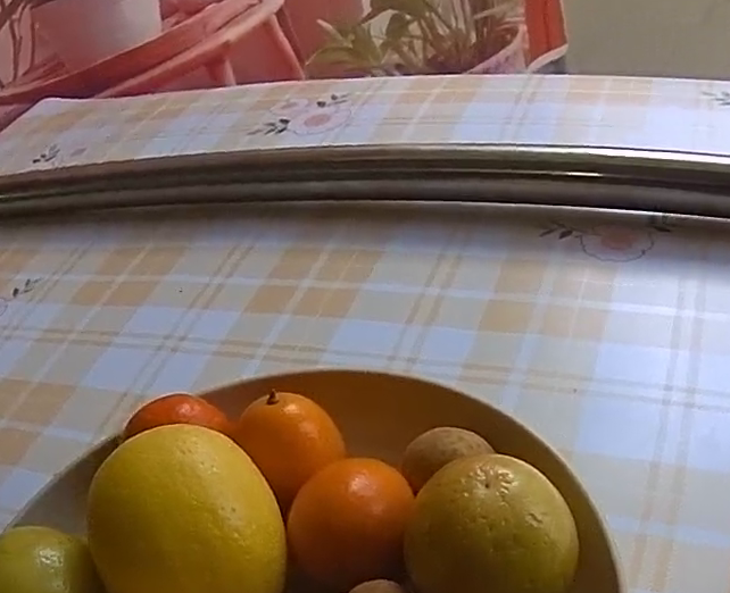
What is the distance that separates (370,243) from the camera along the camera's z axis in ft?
1.299

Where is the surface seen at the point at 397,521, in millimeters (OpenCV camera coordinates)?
(9, 61, 225)

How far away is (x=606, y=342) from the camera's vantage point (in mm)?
310

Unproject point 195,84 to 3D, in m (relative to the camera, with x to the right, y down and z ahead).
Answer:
(-0.181, -0.240, 0.916)

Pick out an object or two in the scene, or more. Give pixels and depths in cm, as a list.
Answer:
- big lemon (185, 529): 20.6 cm
- bowl (606, 589): 20.0 cm
- greenish-yellow fruit (492, 541): 19.6 cm

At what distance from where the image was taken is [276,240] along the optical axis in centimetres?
41.5

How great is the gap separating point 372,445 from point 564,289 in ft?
0.380

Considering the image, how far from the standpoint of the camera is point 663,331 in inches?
12.14

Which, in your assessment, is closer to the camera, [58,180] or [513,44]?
[58,180]

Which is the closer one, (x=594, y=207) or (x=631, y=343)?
(x=631, y=343)

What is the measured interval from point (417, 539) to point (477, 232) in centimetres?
20.1

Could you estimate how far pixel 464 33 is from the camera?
45.26 inches

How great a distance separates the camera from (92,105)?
0.677m

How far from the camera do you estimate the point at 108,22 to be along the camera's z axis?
830mm

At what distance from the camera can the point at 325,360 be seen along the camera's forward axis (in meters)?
0.335

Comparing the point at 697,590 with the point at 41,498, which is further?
the point at 41,498

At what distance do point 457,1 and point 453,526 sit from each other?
1043mm

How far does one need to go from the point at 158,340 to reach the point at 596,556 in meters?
0.227
